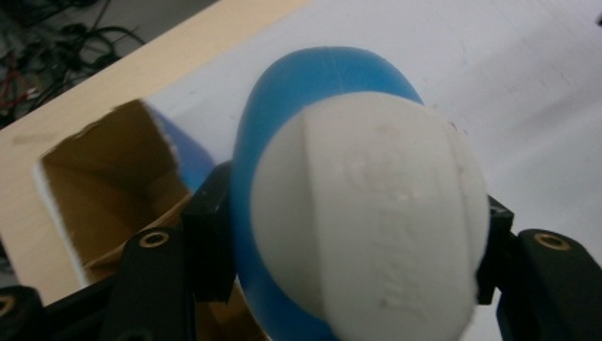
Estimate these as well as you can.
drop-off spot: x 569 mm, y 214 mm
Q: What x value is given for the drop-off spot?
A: 569 mm
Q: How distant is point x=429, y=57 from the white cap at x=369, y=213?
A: They're about 0.430 m apart.
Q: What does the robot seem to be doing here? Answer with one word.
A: Grasping
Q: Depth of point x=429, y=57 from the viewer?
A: About 0.419 m from the camera.
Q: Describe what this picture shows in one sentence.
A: A black gripper holds a blue object with a rounded white top above a light-colored surface, with an open cardboard box to the left and some cables in the upper left corner.
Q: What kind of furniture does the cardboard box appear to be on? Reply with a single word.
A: Table
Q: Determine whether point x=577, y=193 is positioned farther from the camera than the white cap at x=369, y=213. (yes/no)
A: yes
